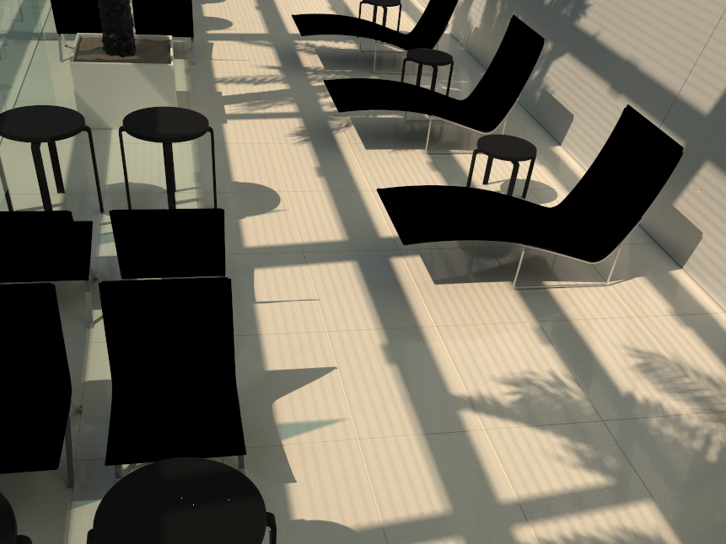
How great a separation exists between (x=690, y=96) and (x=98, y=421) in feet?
18.9

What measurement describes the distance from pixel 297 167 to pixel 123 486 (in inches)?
204

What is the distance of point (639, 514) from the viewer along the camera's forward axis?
406 cm

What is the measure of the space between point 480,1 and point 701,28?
5.00m

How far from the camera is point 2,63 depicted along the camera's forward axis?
7.77 m

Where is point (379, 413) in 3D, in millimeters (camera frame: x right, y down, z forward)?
(103, 887, 4605)

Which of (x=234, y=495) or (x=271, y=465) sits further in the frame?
(x=271, y=465)

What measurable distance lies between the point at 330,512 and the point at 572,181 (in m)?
5.26

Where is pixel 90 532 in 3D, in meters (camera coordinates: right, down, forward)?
(-1.08, 1.02, 2.75)

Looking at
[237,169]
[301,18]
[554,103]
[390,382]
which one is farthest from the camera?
[301,18]

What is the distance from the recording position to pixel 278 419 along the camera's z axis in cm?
447

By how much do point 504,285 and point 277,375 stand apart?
220 cm

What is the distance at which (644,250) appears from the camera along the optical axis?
6.85m

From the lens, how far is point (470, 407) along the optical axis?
4.74 metres

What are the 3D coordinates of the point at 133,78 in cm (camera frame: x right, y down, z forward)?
(-231, -190, 791)

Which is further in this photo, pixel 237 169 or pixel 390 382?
pixel 237 169

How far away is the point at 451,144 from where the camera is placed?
859 centimetres

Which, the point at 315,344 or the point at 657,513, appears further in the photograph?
the point at 315,344

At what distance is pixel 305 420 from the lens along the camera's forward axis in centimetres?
448

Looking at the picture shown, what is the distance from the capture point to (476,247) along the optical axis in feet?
21.7

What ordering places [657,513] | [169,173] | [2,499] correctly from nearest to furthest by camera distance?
[2,499], [657,513], [169,173]

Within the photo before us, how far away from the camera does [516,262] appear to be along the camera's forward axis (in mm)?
6451

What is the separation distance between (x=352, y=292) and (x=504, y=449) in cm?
191
